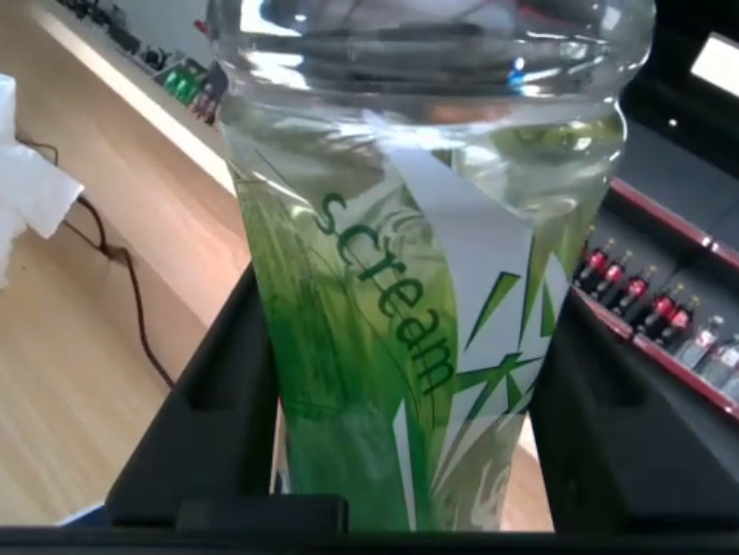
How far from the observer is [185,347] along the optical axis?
0.473 metres

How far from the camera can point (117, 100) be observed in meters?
0.538

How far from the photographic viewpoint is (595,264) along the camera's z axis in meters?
1.767

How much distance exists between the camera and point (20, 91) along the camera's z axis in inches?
23.17

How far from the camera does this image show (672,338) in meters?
1.637
